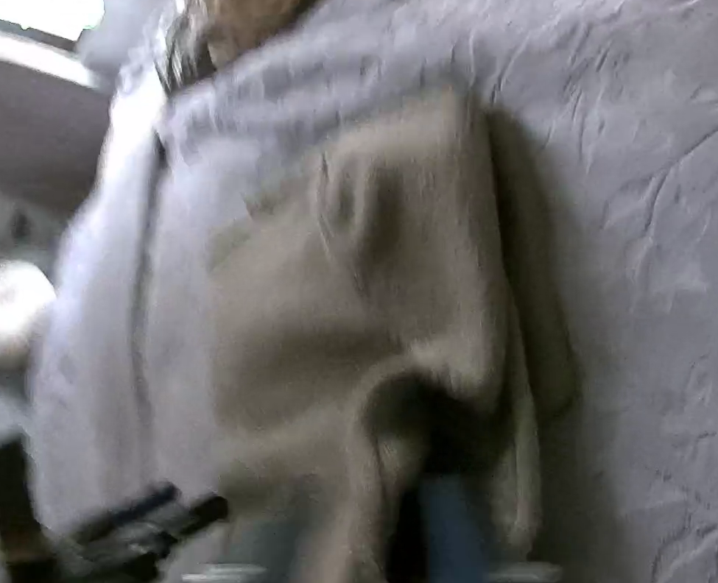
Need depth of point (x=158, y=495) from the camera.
30 cm.
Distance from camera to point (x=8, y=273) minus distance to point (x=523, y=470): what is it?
118 cm.
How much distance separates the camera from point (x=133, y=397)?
50 cm.
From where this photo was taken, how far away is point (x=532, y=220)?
18 cm.
